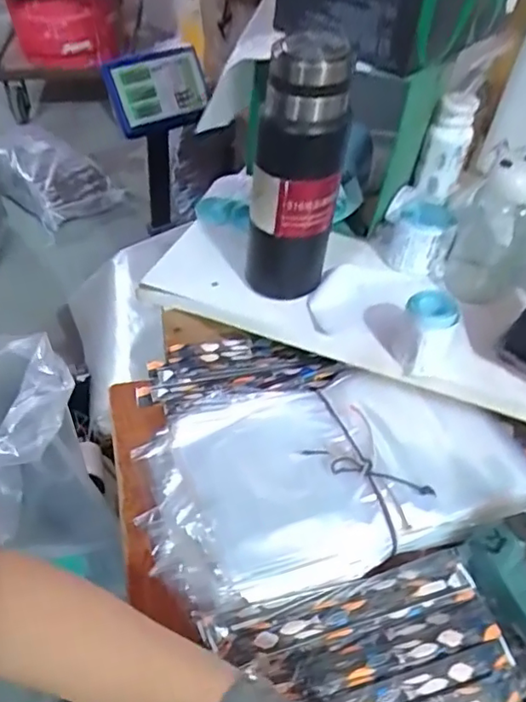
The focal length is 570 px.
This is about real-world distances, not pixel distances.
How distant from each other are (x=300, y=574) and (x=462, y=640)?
0.143 m

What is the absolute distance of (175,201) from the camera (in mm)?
1961

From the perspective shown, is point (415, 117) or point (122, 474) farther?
point (415, 117)

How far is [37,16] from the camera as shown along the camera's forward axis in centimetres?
221.9

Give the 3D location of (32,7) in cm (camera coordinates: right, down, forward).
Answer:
(-78.1, -107.2, 214.3)

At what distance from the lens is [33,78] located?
239.6 cm

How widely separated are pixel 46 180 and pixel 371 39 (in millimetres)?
1428

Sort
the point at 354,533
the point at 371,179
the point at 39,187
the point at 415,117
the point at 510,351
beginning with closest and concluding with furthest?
the point at 354,533, the point at 510,351, the point at 415,117, the point at 371,179, the point at 39,187

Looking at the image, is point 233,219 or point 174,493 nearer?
point 174,493

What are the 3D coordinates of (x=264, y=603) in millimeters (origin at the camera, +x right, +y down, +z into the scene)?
(2, 232, 483)

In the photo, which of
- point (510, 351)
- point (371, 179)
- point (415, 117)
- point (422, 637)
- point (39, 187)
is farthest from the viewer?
point (39, 187)

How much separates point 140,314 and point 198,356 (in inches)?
17.07

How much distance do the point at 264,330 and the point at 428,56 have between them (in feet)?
0.927

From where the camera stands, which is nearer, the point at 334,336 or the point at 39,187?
the point at 334,336

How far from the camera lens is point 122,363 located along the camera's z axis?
3.521ft

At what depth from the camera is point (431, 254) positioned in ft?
2.249

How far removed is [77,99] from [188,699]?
2.549m

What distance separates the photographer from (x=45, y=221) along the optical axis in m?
1.817

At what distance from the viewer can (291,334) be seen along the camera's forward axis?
633 millimetres

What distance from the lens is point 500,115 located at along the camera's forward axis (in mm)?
767

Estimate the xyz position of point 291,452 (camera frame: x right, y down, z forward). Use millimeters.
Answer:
(26, 105, 563)

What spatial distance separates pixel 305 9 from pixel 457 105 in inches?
7.44

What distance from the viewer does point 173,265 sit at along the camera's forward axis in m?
0.695
